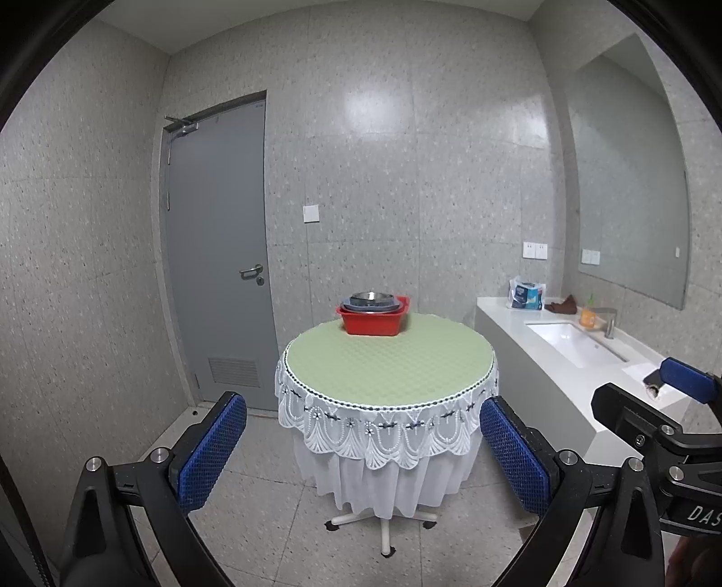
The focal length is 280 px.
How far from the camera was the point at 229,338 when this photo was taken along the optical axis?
177.4cm

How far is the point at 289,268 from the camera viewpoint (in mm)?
1529

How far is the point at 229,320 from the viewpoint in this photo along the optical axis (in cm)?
173.2

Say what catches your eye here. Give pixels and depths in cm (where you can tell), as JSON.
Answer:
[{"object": "round table", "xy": [388, 361], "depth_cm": 74.9}, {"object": "red plastic basin", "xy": [375, 324], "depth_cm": 87.9}, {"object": "steel bowl", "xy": [372, 297]}, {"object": "grey shut door", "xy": [217, 253], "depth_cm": 160.0}]

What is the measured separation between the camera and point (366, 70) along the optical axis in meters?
1.177

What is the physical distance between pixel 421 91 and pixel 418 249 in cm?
91.5

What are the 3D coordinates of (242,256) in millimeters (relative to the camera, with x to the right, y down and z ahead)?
(-691, -308, 1593)

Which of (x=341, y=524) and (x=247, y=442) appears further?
(x=247, y=442)

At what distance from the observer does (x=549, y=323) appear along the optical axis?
1.181 metres

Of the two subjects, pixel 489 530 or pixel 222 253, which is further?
pixel 222 253

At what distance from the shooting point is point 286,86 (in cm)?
123.1

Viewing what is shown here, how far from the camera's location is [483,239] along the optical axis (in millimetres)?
1400

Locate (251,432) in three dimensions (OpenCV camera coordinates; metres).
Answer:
(-0.747, 0.884, 1.768)

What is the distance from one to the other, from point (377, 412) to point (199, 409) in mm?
1953

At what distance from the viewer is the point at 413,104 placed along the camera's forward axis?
1225mm

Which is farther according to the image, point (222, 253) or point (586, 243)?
point (222, 253)

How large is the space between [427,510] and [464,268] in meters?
1.301

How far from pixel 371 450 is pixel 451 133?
58.98 inches
